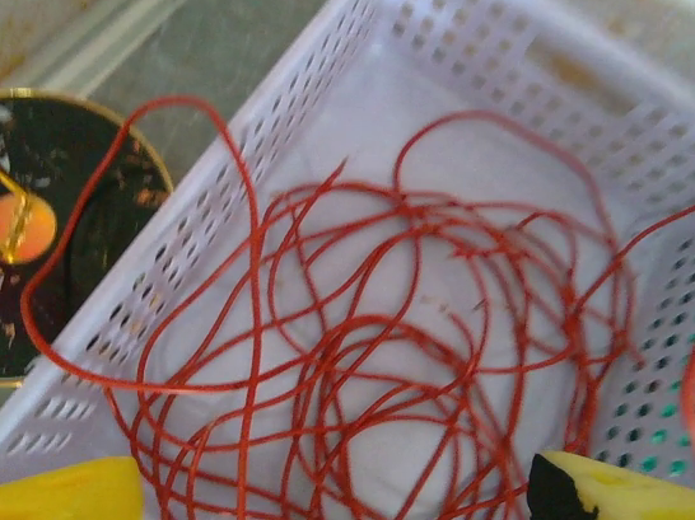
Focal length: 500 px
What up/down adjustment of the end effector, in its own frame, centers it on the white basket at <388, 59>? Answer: up: 6.9 centimetres
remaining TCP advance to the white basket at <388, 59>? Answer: approximately 28.6 centimetres
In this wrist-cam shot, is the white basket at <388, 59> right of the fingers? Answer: yes
